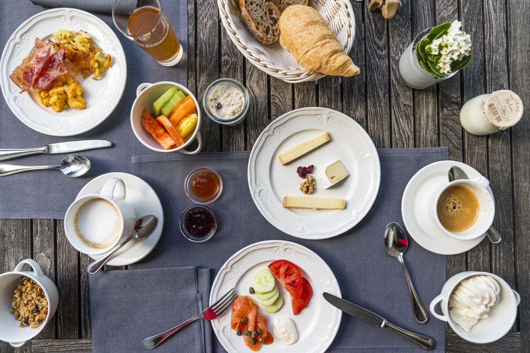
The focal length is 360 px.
est. distance the white saucer at (140, 207) to the surface at (15, 76) (cm): 28.8
depth of the coffee spoon at (397, 252) (cm): 58.7
sensor-to-white saucer at (140, 207) distance (cm): 58.3
the decorative rimmed plate at (321, 157) camera distance (cm): 59.5
